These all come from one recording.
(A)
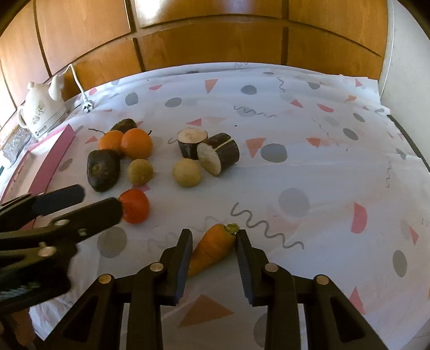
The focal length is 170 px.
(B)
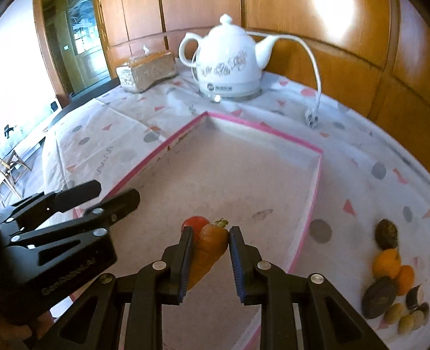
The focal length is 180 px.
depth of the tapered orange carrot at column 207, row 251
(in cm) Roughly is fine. 11
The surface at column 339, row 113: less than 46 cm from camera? Yes
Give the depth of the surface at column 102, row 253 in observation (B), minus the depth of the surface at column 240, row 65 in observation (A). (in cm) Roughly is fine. -31
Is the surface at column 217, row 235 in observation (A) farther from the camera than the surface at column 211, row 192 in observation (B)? No
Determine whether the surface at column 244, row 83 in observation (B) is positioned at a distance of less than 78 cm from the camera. Yes
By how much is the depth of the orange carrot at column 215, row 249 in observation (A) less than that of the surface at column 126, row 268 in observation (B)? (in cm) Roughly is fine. 4
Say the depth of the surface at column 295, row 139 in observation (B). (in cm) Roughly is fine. 22
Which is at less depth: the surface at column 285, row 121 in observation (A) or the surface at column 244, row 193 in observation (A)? surface at column 244, row 193 in observation (A)
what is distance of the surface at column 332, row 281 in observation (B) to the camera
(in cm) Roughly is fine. 13
